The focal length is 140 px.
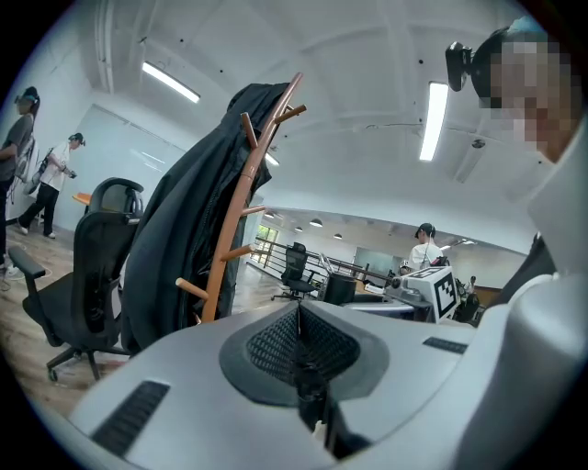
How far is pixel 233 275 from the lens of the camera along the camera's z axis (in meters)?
0.35

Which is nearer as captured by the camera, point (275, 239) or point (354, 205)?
point (354, 205)

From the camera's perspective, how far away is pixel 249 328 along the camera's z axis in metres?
0.06

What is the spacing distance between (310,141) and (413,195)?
2806 millimetres

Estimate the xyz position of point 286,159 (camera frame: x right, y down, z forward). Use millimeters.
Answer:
(-288, -2346, 3988)

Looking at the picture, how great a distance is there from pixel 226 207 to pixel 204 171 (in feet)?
0.34

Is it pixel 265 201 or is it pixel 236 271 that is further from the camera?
pixel 265 201

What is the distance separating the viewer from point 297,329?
3.73 inches

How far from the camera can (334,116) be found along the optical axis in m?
2.29

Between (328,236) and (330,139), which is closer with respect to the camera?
(330,139)

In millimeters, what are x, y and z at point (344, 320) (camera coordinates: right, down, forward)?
(27, 49, 69)

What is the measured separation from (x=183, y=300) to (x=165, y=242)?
0.16 meters

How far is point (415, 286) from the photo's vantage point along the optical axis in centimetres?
16.3

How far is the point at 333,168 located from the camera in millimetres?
3696

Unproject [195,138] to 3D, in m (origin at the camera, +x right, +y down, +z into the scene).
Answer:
(-2.496, -2.412, 2.593)

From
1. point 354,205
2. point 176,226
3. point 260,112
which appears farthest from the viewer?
point 354,205

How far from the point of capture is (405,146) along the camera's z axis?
2172 mm

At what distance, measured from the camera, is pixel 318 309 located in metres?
0.09

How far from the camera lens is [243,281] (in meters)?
2.98

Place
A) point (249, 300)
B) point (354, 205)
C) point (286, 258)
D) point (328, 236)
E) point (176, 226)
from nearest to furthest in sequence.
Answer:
point (176, 226) < point (249, 300) < point (286, 258) < point (354, 205) < point (328, 236)

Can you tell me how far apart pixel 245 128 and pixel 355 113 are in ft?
9.99

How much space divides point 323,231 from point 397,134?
3641 millimetres

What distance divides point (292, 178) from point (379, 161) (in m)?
2.68
